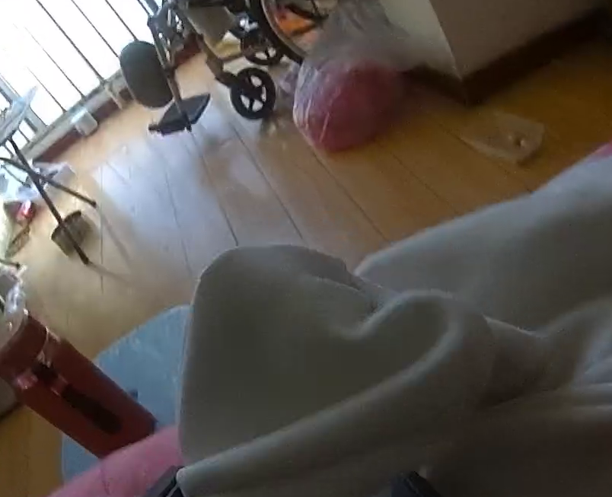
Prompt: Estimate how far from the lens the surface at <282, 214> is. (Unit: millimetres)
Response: 1278 millimeters

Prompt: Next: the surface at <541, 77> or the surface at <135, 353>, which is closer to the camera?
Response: The surface at <135, 353>

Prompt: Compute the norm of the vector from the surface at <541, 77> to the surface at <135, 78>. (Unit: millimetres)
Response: 1110 millimeters

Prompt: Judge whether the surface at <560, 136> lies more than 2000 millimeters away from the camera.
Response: No

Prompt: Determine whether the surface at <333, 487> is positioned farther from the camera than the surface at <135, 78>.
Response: No

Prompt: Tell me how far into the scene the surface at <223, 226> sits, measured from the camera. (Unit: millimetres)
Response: 1368 millimeters

